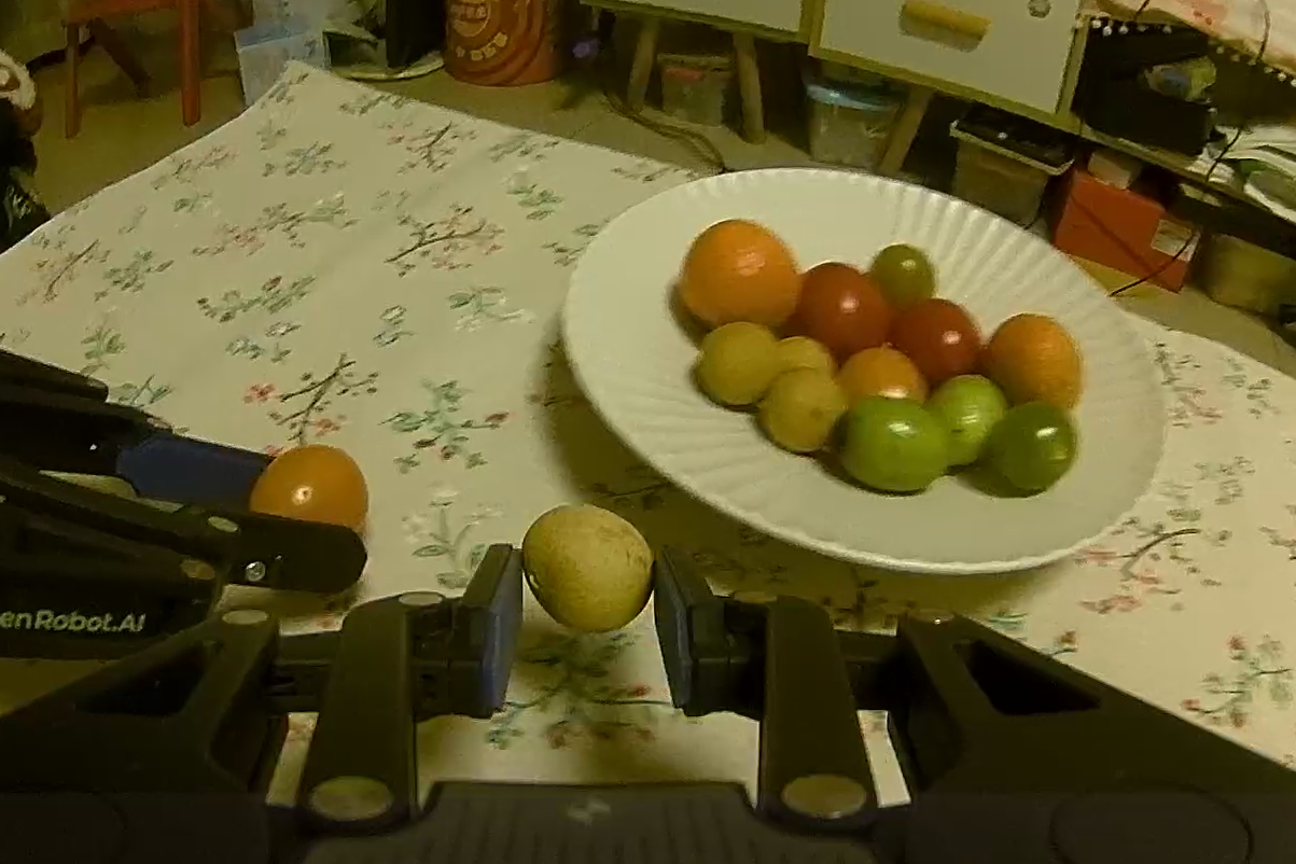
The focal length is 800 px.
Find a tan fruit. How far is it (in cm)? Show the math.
Pixel: (589, 563)
Opposite edges: (539, 518), (637, 617)
Span in pixels = √((637 − 539)² + (617 − 518)²) = 139 px
Actual span ≈ 2.5 cm
Distance from the camera = focal length × actual span / span in pixels = 800 × 2.5 / 139 = 14.4 cm
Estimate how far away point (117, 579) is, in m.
0.12
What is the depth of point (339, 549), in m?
0.19
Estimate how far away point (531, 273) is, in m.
0.34
